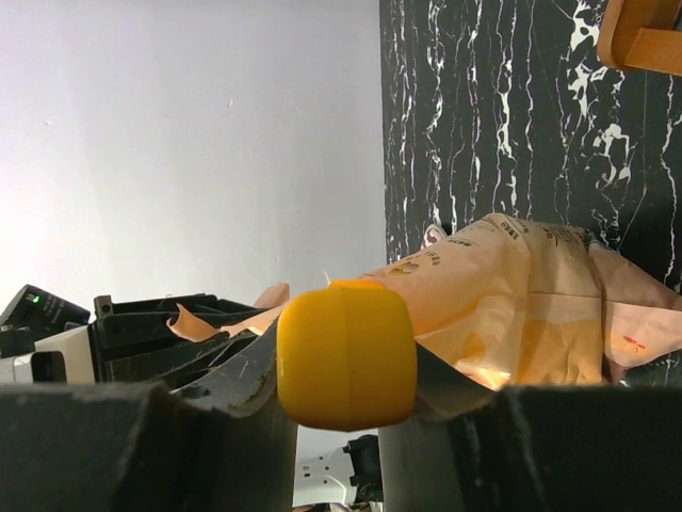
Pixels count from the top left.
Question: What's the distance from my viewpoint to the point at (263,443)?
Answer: Estimated at 2.6 inches.

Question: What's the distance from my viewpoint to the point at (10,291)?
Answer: Estimated at 29.9 inches.

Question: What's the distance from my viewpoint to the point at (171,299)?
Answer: Estimated at 13.1 inches.

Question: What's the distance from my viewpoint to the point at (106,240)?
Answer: Estimated at 30.4 inches.

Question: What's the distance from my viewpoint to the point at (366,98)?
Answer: Estimated at 31.5 inches.

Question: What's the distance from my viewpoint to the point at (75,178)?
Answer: Estimated at 29.0 inches.

